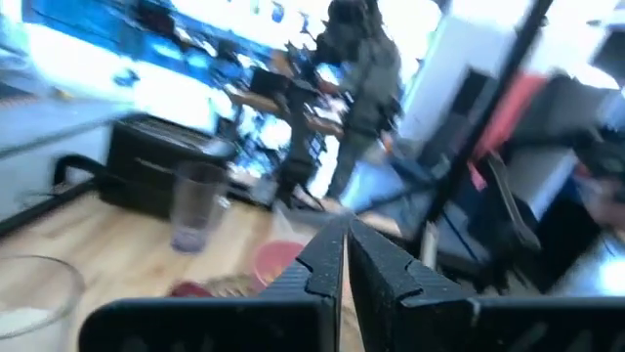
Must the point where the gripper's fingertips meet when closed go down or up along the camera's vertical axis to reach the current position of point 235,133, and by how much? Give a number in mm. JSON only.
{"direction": "up", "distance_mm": 327}

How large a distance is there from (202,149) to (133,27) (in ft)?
15.147

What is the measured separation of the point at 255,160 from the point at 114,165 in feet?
8.010

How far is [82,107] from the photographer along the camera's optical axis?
3.150 metres

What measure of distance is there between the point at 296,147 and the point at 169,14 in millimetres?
4335

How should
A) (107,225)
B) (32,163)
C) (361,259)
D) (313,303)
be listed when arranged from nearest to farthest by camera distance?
1. (313,303)
2. (361,259)
3. (107,225)
4. (32,163)

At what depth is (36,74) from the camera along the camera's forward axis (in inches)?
135.73

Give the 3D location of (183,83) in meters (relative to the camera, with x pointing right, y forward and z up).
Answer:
(-1.852, 4.400, 1.336)

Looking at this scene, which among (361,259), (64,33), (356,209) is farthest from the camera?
(64,33)

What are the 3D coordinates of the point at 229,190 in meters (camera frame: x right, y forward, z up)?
(-0.214, 0.793, -0.027)

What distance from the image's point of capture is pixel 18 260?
1.407ft

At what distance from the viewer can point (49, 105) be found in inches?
115.30

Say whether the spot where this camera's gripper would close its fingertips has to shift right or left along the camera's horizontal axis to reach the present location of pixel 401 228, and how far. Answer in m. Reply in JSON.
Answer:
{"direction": "right", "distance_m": 0.250}

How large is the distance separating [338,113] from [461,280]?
171.1cm

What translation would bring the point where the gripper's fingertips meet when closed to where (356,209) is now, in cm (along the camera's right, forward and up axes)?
(9.3, 68.1, -5.7)

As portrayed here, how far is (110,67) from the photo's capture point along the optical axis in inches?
170.22

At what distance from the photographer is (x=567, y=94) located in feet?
9.738

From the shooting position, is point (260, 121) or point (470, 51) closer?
point (260, 121)

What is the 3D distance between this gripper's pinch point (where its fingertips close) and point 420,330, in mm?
60

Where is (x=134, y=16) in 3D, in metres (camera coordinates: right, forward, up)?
(-2.372, 4.093, 2.132)

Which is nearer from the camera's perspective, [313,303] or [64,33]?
[313,303]

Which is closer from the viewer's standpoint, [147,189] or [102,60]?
[147,189]

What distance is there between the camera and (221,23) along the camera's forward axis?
415.1 cm

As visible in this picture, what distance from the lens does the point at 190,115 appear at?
155.49 inches

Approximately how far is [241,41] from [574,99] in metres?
3.795

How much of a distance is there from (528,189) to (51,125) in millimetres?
4319

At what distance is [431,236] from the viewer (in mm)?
789
